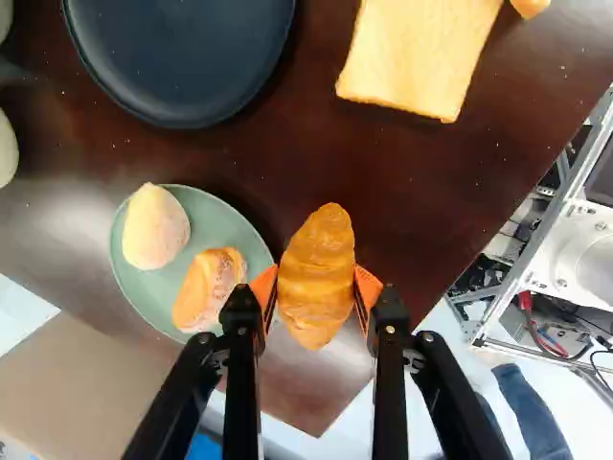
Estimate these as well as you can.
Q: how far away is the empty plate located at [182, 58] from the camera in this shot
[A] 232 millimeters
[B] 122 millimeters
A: A
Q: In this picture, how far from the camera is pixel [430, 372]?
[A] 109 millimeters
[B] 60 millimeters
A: A
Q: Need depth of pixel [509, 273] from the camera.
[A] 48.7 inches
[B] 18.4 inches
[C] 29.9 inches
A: B
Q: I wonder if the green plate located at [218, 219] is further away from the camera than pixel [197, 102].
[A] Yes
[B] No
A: A
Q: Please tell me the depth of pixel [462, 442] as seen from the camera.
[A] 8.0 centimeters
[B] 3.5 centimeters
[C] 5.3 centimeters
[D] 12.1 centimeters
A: A
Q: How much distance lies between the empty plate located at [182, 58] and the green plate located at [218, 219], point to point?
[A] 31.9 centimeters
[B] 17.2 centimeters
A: B
